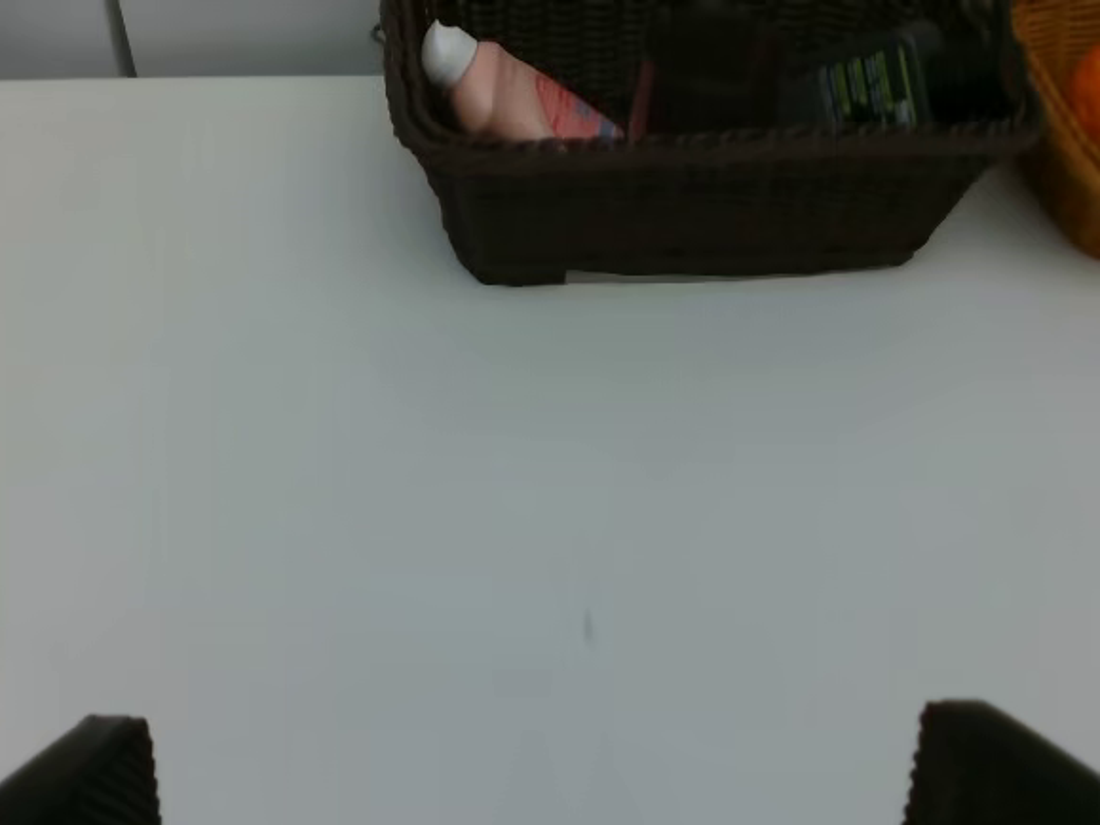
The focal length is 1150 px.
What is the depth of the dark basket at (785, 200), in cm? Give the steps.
Real size ≈ 27.5 cm
Edges: (401, 142), (1034, 142)
Size in the image = 1034 - 401 = 633 px
Distance = focal length * real size / size in the image = 1150 * 27.5 / 633 = 50.0 cm
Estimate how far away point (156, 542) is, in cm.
47.7
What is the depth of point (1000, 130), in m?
0.507
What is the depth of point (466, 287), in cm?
57.6
